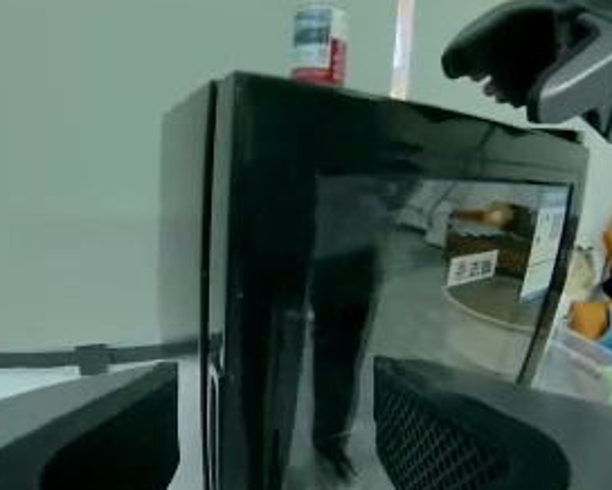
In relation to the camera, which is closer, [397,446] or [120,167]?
[397,446]

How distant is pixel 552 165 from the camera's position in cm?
26.6

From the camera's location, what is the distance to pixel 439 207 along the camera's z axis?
0.539 ft

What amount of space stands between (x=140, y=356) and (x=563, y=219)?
0.955m

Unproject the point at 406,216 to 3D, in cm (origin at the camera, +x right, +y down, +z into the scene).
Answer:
(4.7, -1.3, 15.8)

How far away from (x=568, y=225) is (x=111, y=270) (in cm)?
84.7

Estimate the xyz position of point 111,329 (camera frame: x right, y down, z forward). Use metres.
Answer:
(-0.491, 0.229, 0.789)

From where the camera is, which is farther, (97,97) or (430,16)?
(430,16)

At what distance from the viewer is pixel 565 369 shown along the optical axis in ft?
4.475

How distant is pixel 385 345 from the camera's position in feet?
0.635

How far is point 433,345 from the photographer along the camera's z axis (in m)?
0.199

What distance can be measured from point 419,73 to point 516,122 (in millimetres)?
621

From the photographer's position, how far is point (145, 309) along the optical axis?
0.814 metres

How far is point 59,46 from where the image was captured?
50.6cm

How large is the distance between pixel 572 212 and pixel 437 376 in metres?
0.342

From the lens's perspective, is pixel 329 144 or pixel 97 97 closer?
pixel 329 144

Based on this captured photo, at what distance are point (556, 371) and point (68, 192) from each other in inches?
78.05

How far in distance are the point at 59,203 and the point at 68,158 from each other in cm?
10.3

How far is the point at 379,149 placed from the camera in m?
0.135

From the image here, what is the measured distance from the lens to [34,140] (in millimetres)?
550

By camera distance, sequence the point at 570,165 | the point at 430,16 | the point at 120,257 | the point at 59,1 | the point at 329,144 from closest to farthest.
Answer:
1. the point at 329,144
2. the point at 570,165
3. the point at 59,1
4. the point at 120,257
5. the point at 430,16

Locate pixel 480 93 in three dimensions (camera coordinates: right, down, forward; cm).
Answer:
(65.3, -53.7, 111.4)

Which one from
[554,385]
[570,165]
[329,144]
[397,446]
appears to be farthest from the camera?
[554,385]
